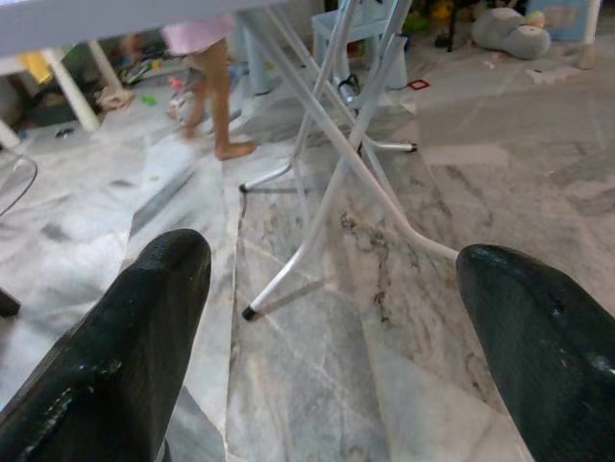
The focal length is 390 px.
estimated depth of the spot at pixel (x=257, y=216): 122.2 centimeters
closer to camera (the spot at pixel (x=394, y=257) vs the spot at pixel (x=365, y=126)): The spot at pixel (x=365, y=126)
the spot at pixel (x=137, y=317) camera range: 6.4 centimeters
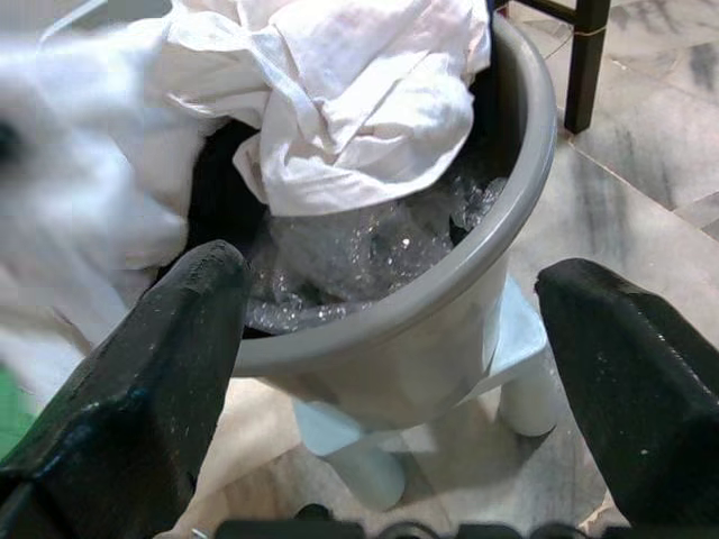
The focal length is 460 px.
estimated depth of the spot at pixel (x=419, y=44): 25.9 centimeters
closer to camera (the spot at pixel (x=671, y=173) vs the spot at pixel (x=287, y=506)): The spot at pixel (x=287, y=506)
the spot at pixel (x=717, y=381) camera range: 6.0 centimeters
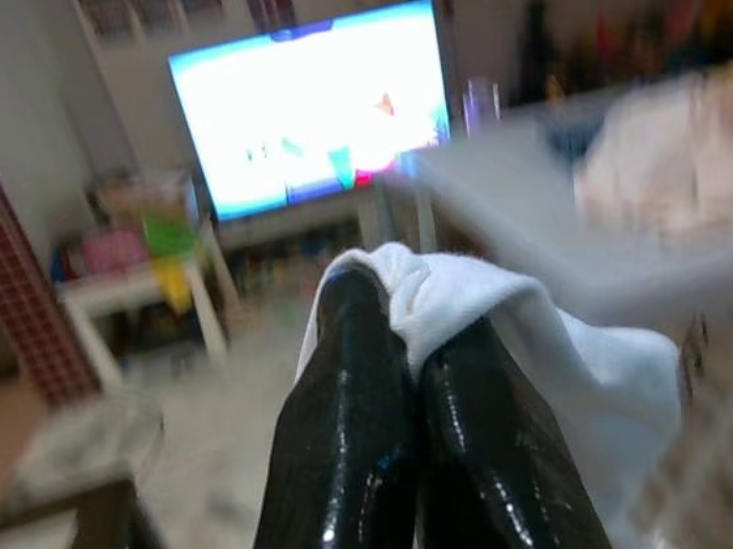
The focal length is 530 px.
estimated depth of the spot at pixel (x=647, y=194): 54.5 centimeters
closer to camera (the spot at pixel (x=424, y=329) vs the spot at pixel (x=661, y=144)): The spot at pixel (x=424, y=329)
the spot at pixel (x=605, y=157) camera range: 64.0 centimeters
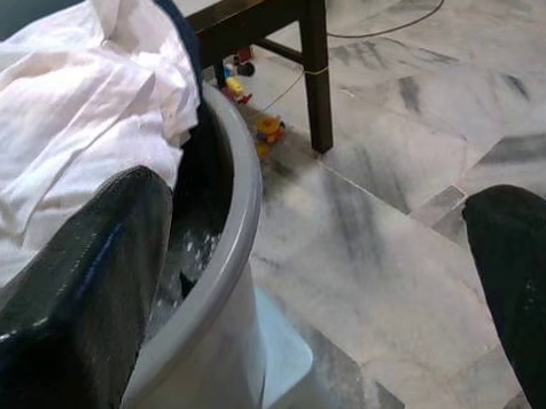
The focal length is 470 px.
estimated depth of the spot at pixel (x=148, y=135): 28.9 centimeters
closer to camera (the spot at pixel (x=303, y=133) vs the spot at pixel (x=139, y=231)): The spot at pixel (x=139, y=231)
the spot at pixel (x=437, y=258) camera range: 91.3 centimeters
